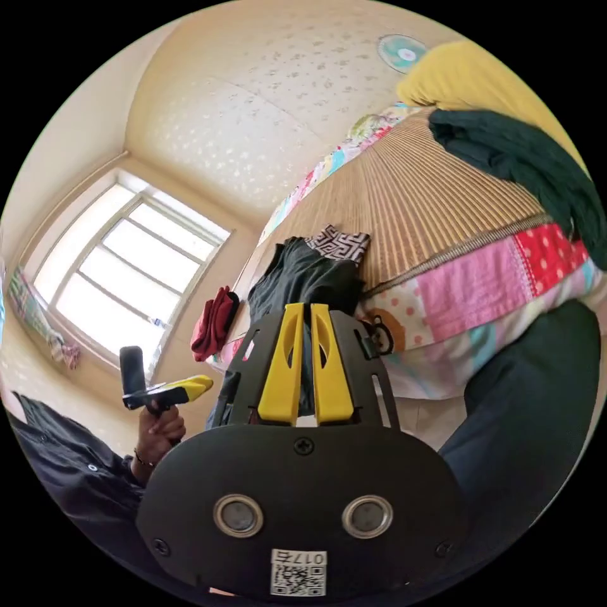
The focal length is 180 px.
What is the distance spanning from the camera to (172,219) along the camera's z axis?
1.703 meters

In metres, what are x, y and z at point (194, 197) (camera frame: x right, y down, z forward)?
(-1.340, -1.399, 1.697)

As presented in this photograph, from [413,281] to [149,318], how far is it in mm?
1981

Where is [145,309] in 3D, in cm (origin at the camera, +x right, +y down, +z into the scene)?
(-155.8, -1.3, 134.8)

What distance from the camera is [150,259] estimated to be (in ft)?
4.823

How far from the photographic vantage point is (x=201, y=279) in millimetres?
1625

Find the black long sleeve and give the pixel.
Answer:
(303, 272)

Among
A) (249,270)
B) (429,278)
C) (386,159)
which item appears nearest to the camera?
(429,278)

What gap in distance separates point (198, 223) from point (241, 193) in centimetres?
65.8

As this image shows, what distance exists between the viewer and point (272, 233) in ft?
3.694

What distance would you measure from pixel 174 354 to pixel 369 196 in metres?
1.766

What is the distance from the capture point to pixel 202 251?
1.898m

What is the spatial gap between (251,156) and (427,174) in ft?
6.072

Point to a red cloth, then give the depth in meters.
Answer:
(215, 319), 0.764 meters

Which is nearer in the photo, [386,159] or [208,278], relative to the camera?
[386,159]

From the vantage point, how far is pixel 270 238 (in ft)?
3.578

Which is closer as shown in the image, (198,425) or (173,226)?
(198,425)

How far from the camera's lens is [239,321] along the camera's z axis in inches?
27.73

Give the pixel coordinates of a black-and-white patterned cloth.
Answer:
(341, 243)

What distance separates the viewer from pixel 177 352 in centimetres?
135.2
